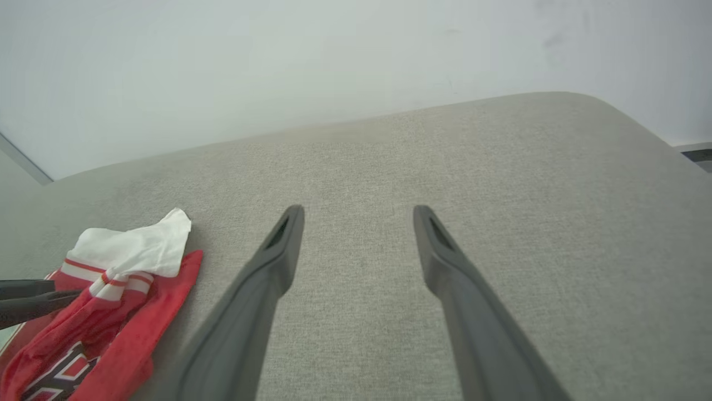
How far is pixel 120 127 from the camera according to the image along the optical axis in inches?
26.53

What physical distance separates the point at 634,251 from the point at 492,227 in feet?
0.329

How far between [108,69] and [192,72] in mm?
197

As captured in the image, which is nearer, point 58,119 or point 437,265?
point 437,265

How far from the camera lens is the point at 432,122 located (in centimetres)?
38.5

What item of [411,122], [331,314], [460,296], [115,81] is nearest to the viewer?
[460,296]

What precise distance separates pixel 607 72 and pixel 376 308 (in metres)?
0.689

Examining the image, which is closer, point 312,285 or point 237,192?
point 312,285

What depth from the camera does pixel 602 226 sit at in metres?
0.213

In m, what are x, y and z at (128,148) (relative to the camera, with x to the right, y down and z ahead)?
(-0.610, -0.129, 0.717)

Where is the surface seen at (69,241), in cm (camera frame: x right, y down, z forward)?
(-37.2, 5.9, 33.7)

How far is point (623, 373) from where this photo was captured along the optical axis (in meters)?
0.146

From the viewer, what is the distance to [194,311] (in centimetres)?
22.6

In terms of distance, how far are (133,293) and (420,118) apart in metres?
0.388

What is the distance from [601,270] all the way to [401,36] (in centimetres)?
49.5

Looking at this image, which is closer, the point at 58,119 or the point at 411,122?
the point at 411,122

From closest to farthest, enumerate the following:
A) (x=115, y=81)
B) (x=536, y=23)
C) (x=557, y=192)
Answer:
(x=557, y=192), (x=536, y=23), (x=115, y=81)

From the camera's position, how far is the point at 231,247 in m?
0.270

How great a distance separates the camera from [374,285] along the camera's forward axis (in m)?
0.215

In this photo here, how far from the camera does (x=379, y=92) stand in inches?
23.12

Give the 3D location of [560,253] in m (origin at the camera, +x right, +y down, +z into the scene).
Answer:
(0.159, 0.044, 0.205)

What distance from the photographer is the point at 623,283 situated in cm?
18.0

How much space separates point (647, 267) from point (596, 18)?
1.739ft
